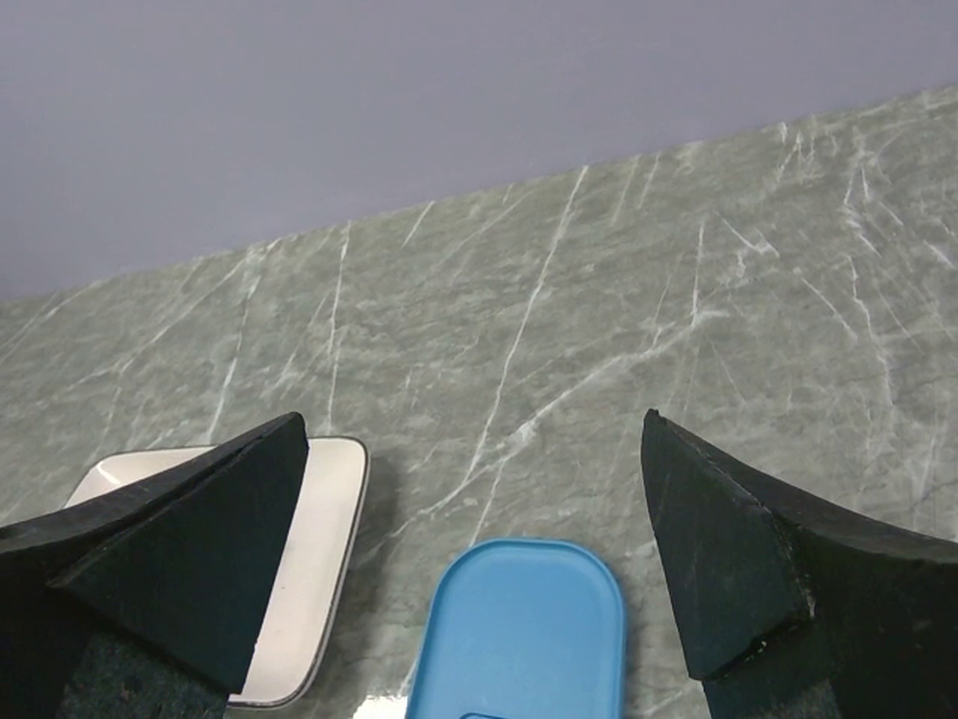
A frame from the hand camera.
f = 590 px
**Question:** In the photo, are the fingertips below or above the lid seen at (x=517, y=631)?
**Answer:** Above

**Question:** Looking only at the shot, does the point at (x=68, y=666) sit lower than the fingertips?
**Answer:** Yes

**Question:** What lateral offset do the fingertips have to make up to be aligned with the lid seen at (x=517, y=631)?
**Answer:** Right: 0.018 metres

